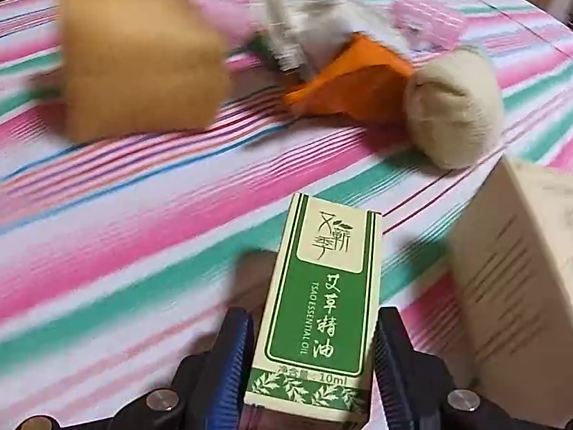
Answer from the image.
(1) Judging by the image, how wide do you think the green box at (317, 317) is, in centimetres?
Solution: 2.9 cm
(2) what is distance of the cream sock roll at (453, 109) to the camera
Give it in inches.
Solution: 7.5 in
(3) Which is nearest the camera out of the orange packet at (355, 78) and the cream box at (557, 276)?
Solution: The cream box
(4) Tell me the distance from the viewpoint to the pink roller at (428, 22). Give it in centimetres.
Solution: 32.2 cm
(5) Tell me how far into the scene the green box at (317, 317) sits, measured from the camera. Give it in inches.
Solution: 4.3 in
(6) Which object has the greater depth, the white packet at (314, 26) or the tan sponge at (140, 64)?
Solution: The white packet
